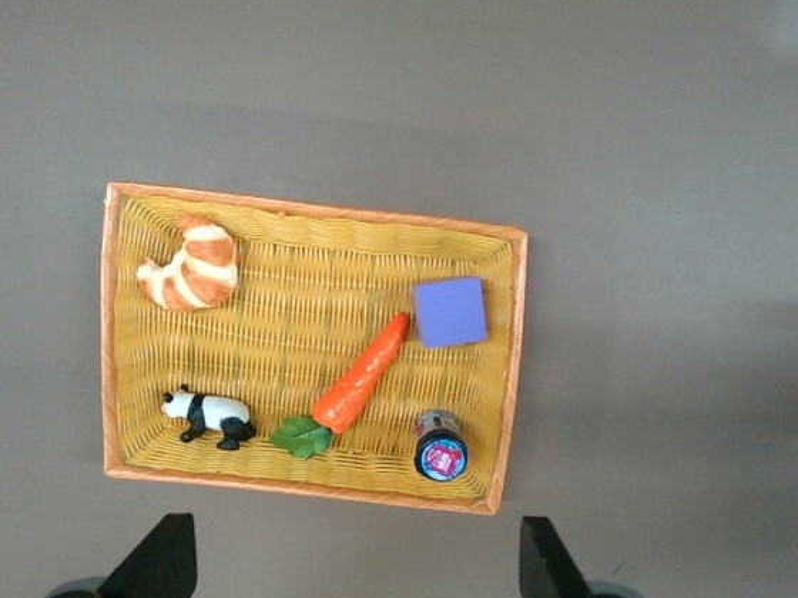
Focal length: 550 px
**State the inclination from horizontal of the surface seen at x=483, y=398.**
Around 65°

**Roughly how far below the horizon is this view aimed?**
Around 86°

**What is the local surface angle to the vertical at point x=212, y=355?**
Around 89°

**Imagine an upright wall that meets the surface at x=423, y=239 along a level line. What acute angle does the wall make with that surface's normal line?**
Around 65°

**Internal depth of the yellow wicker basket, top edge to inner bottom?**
Around 6.4 cm

